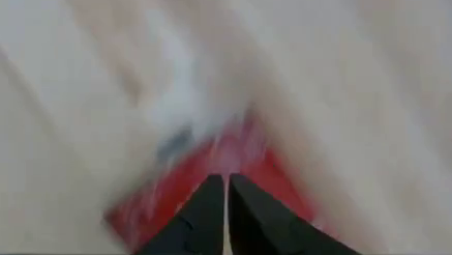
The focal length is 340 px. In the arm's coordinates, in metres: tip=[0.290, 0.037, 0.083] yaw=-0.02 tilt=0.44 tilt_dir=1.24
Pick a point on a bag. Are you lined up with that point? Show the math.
Bag: pixel (169, 201)
Where the gripper would land: (192, 172)
Gap right in the image ≈ -0.013 m
Gap up in the image ≈ -0.016 m
Image right, in the arm's axes = (cos(yaw), sin(yaw)) = (cos(-0.02), sin(-0.02)) = (1.000, -0.020)
Image up, in the arm's axes = (-sin(yaw), cos(yaw)) = (0.020, 1.000)
Move = gap right · image right + gap up · image up = -0.013 · (1.000, -0.020) + (-0.016) · (0.020, 1.000) = (-0.013, -0.016) m
Target = tip + move = (0.290, 0.037) + (-0.013, -0.016) = (0.277, 0.021) m
Length of the move = √((-0.013)² + (-0.016)²) = 0.021 m
Lined up (within 0.02 m)? 0.021 ≥ 0.02, so no
